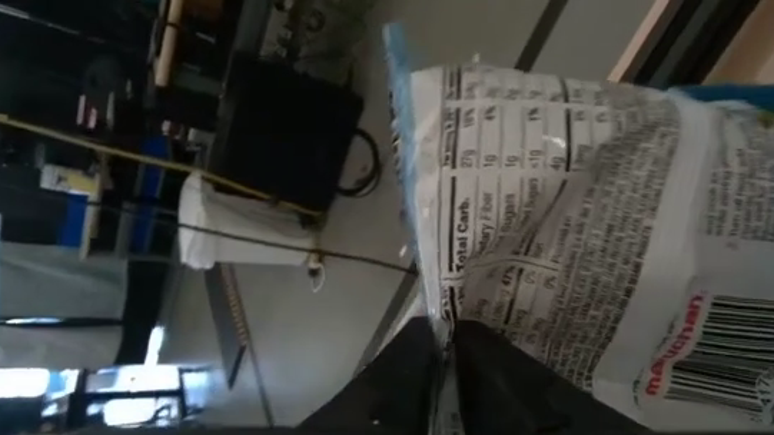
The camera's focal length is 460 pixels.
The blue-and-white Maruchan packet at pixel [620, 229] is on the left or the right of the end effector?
It's right for the blue-and-white Maruchan packet at pixel [620, 229].
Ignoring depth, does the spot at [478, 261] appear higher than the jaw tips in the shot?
Yes.
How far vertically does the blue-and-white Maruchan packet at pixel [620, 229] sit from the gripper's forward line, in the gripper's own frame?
I'd say 2.6 centimeters up.
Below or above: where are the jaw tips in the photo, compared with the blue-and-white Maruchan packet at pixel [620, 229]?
The jaw tips appear below the blue-and-white Maruchan packet at pixel [620, 229] in the photo.
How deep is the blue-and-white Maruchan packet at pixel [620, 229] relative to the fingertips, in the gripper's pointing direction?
Roughly 0.5 centimeters ahead of the tips.
